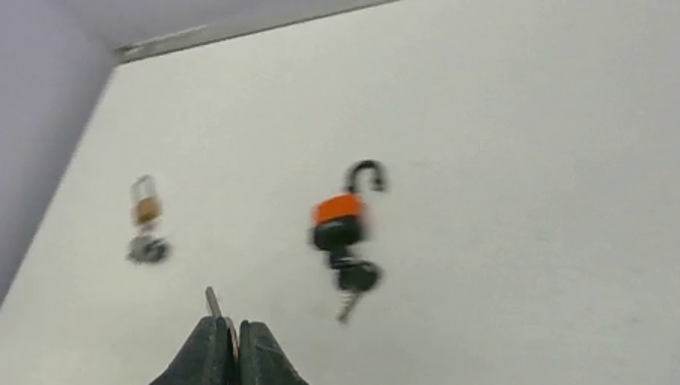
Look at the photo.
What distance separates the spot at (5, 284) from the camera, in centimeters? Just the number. 86.9
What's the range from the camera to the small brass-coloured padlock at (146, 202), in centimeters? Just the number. 75.6
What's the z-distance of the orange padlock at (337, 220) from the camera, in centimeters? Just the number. 56.9
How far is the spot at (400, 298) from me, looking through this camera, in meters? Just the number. 0.523
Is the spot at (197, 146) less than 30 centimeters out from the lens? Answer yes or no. No
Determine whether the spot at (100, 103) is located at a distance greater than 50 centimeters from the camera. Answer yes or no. Yes
